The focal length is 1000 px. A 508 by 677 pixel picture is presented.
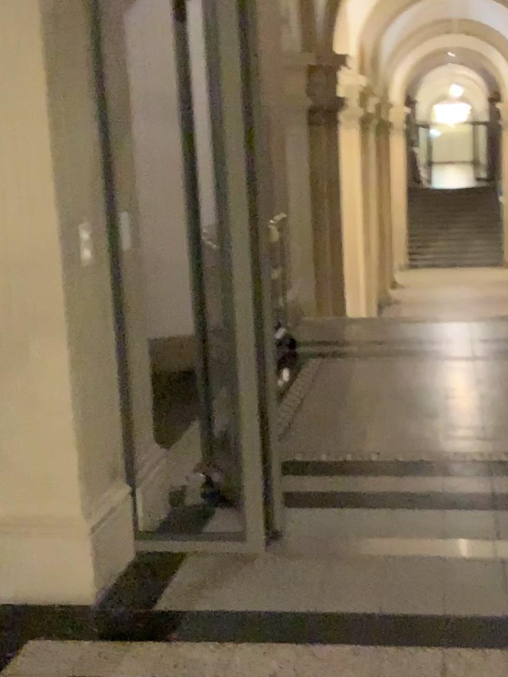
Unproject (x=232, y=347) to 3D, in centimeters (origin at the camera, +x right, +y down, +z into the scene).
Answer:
(-8, 3, 361)

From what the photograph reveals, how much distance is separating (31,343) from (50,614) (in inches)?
34.1

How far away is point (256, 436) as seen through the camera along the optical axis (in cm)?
363

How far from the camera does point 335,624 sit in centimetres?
308

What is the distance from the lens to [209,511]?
4.05 metres

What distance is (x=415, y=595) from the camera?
3.22 m

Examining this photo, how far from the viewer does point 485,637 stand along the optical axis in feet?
9.55

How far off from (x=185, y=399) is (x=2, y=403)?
1.64 m

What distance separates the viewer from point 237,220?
3.49 metres

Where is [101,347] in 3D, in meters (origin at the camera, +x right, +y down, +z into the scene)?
(-0.53, 0.03, 3.54)

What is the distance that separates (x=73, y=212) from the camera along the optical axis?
11.0 feet

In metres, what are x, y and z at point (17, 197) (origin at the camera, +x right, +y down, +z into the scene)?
(-0.74, -0.44, 3.17)

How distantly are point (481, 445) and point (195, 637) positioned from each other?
204cm

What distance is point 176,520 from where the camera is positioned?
4.00 meters

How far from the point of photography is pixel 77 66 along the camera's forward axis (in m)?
3.37
